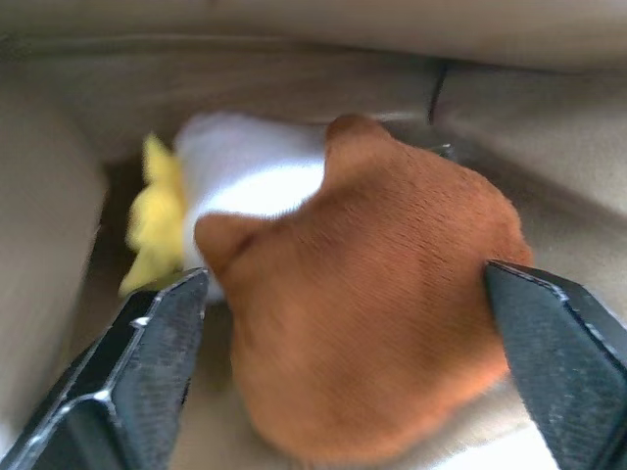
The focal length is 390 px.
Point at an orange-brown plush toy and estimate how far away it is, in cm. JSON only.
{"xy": [378, 322], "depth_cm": 10.1}
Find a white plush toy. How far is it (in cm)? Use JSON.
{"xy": [250, 171], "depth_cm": 14.4}
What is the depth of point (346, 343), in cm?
10.5
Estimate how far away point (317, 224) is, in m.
0.11
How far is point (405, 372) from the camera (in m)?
0.10
